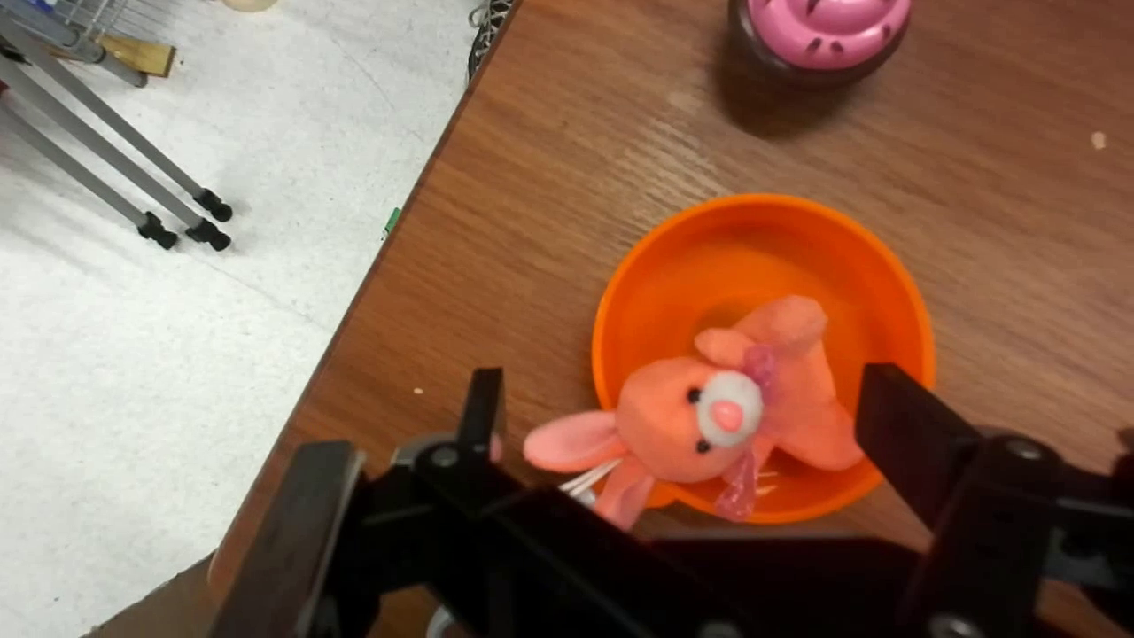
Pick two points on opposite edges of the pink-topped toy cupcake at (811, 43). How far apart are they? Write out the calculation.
Physical size ≈ 4.3 cm
Edges: (739, 43), (899, 43)
Size in pixels = 899 - 739 = 160 px
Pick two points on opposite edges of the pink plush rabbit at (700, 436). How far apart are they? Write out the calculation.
Physical size ≈ 4.8 cm
Edges: (662, 360), (743, 521)
Size in pixels = sqrt((743 - 662)^2 + (521 - 360)^2) = 180 px
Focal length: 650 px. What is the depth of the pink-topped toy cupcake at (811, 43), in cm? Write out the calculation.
Distance = focal length * physical size / size in pixels = 650 * 4.3 / 160 = 17.5 cm
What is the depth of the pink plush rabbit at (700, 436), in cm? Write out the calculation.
Distance = focal length * physical size / size in pixels = 650 * 4.8 / 180 = 17.3 cm
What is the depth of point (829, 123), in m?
0.212
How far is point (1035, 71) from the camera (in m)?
0.208
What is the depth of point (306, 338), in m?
1.004
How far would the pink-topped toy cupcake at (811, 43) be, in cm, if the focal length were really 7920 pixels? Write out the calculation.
Distance = focal length * physical size / size in pixels = 7920 * 4.3 / 160 = 212.8 cm
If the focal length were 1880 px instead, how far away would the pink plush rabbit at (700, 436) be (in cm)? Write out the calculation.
Distance = focal length * physical size / size in pixels = 1880 * 4.8 / 180 = 50.1 cm
